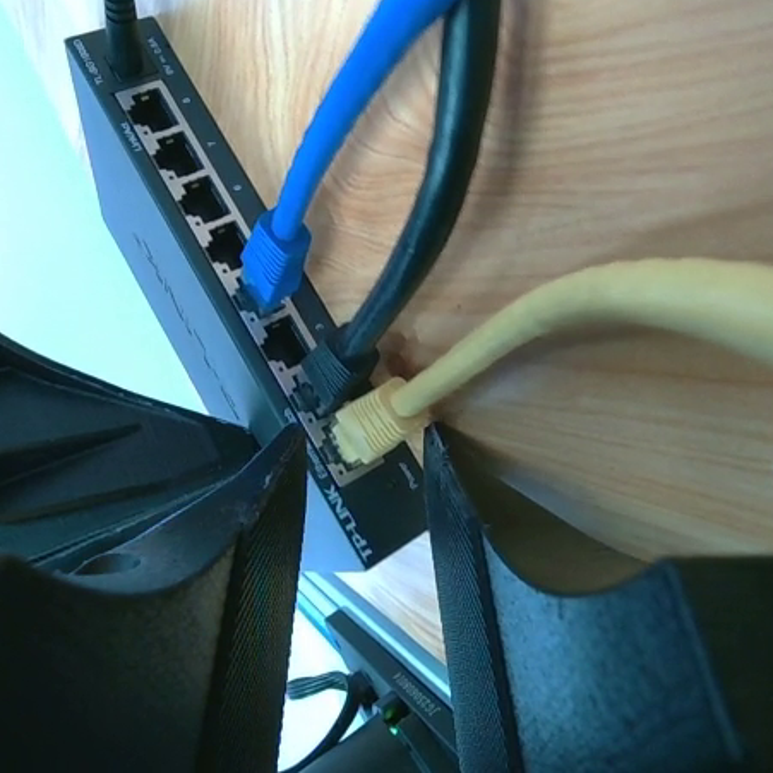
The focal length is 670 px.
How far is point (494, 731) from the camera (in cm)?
7.3
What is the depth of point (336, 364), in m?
0.134
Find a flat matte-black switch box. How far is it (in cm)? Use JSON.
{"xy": [201, 275], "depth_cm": 16.6}
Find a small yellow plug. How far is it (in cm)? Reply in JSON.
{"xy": [369, 422], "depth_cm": 14.0}
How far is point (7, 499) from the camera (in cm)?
17.5
